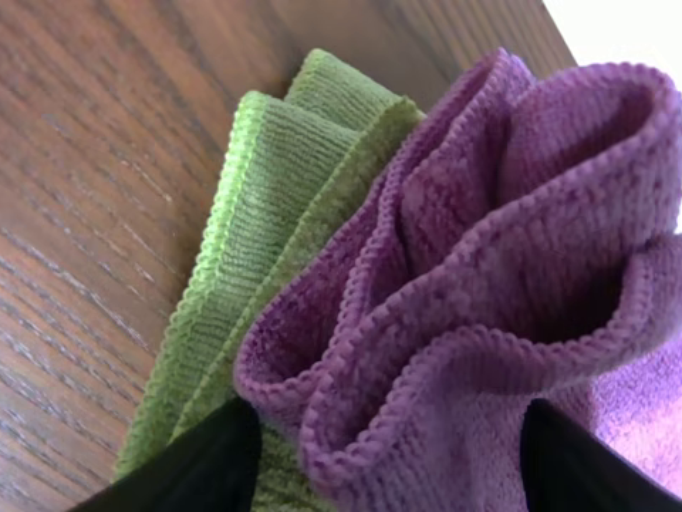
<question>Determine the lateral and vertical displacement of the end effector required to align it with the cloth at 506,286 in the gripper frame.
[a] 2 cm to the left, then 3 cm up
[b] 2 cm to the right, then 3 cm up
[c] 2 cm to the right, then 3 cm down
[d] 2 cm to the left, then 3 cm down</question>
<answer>[b]</answer>
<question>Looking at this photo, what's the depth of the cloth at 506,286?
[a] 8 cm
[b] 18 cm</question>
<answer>[a]</answer>
